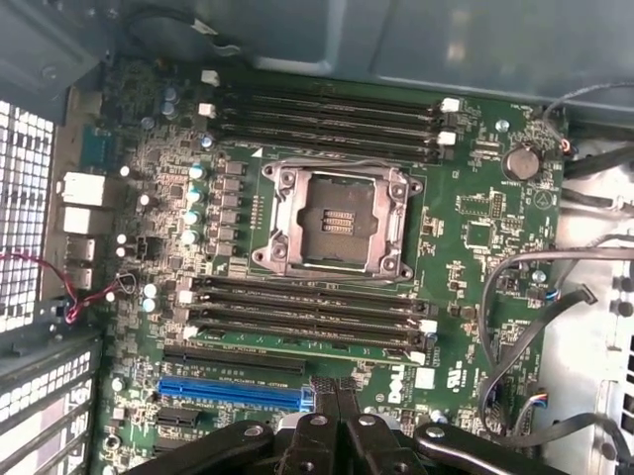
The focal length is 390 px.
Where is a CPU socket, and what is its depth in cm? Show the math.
Location: (338, 213)
Opposite edges: (271, 217), (405, 222)
Size in the image = sqrt((405 - 271)^2 + (222 - 217)^2) = 134 px
True size: about 8.5 cm
Distance from the camera = focal length * true size / size in the image = 390 * 8.5 / 134 = 24.7 cm
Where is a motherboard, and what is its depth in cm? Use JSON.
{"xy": [313, 228], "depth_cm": 25.1}
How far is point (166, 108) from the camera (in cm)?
24.5
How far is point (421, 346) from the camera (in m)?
0.24
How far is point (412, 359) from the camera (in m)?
0.24
